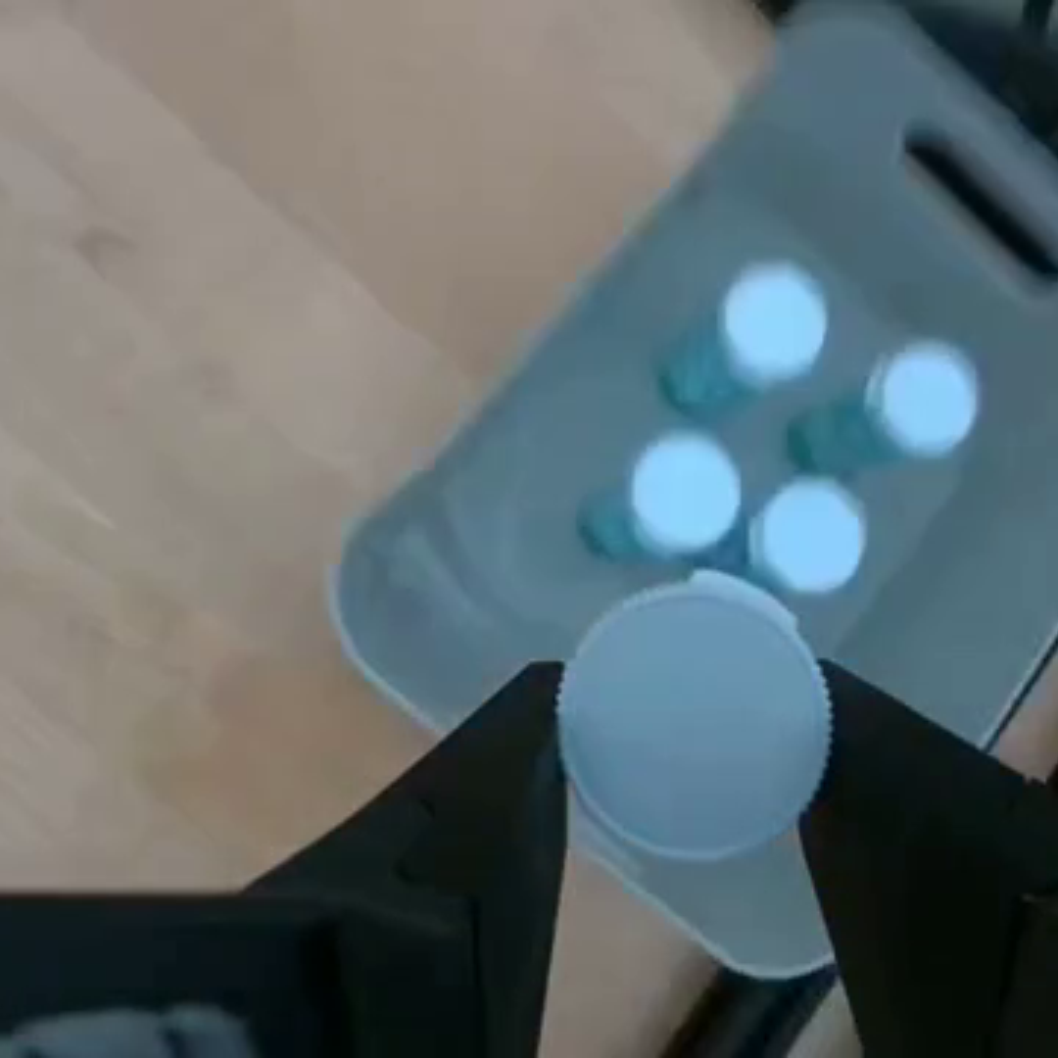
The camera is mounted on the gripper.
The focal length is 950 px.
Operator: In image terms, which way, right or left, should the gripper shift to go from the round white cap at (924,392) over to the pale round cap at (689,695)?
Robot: Left
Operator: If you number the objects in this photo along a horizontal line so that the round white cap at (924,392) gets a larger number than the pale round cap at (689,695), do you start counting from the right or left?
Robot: Left
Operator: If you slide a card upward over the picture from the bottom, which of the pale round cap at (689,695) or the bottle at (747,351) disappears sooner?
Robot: The pale round cap
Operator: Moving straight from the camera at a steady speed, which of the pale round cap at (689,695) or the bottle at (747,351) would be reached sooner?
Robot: The pale round cap
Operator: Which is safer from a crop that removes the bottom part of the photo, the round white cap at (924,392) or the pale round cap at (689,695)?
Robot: The round white cap
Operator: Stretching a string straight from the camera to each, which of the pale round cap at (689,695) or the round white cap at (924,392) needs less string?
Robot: The pale round cap
